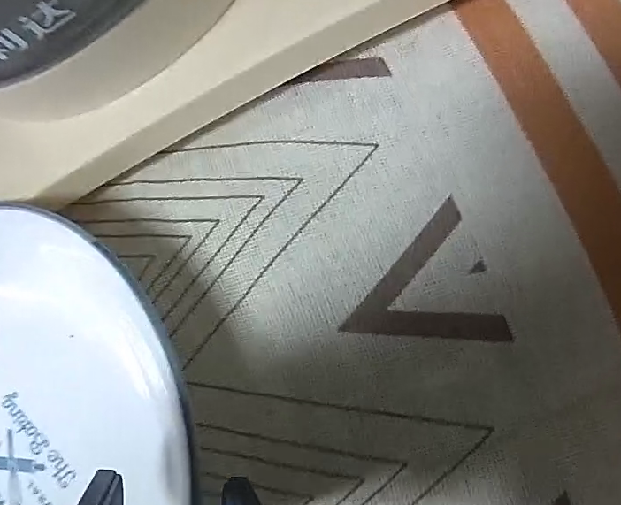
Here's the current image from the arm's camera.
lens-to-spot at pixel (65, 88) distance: 6.9 in.
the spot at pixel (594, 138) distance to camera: 6.4 in.
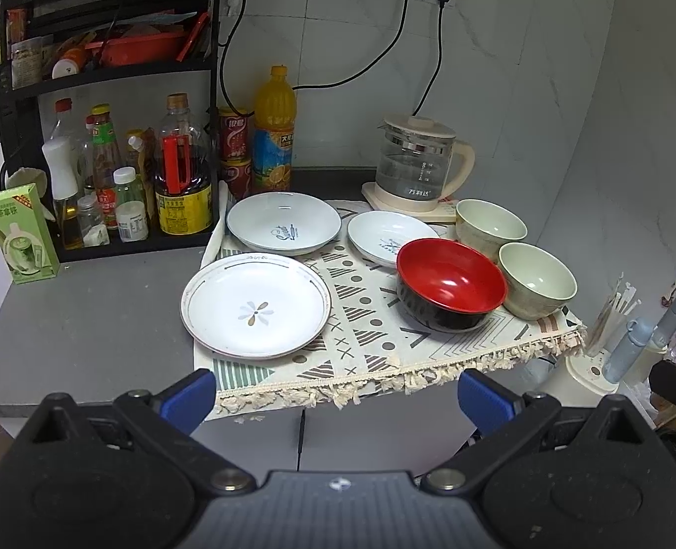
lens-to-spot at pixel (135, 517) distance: 1.7 in.
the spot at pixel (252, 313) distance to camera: 19.0 in.
